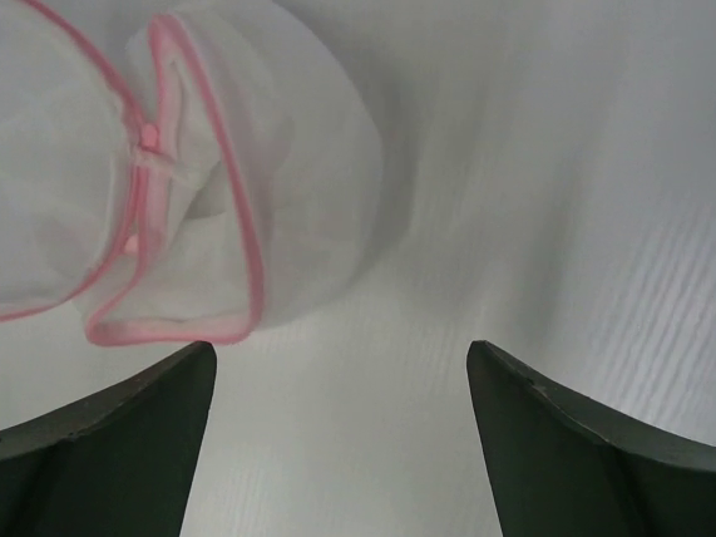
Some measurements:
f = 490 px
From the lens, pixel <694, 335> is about 19.0 cm away.
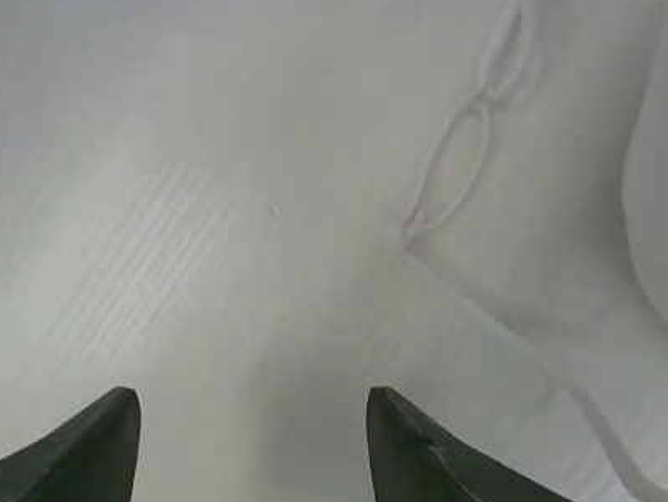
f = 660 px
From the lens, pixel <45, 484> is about 8.5 cm away.
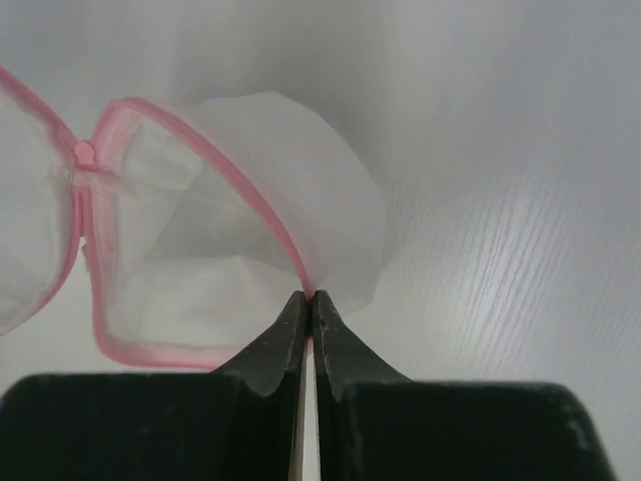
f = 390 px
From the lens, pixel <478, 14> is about 21.9 cm away.
